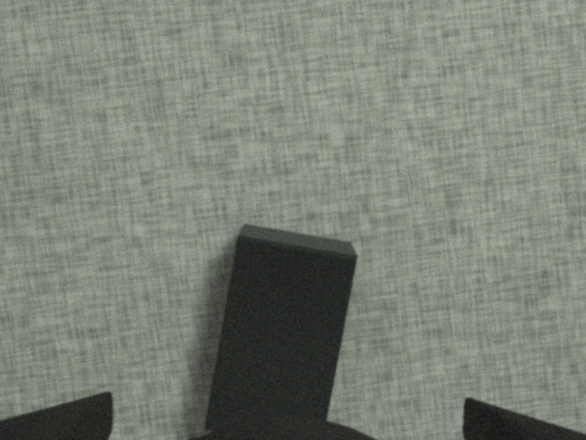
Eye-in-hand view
Q: How deep is the block seen at x=281, y=326 relative to the fingertips, in the gripper's pointing direction (cm)? Reply in plain English.
A: 5.6 cm or so.
Q: distance gripper fingertips→the spot at pixel x=65, y=220 (cm)? Reply in plain English.
A: Approximately 13.3 cm.
Q: For the TCP to reach the spot at pixel x=577, y=190, what translation is needed in the TCP frame (cm)? Reply in plain English.
A: Travel 12.4 cm to the right, 4.9 cm up and 8.7 cm forward.
Q: How big is the sideways gap from the hand to the block seen at x=281, y=326, and which way (cm)? Reply in plain English.
A: That's 0.4 cm to the left.
